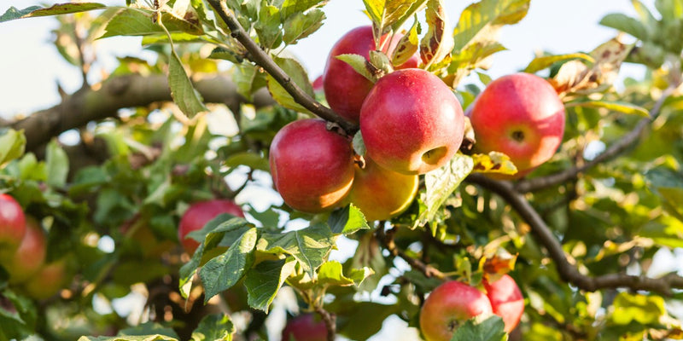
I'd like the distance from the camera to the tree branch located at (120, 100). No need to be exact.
45 in.
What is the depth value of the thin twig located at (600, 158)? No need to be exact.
Its depth is about 37 in.
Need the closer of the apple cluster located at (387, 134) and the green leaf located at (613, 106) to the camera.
I'd say the apple cluster.
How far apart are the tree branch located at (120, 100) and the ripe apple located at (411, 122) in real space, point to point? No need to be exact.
That's roughly 23 in.
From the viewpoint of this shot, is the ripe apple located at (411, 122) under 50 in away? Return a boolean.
true
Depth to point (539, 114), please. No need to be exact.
Roughly 29 in.
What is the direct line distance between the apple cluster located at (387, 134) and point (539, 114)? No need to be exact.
That's roughly 6 in.
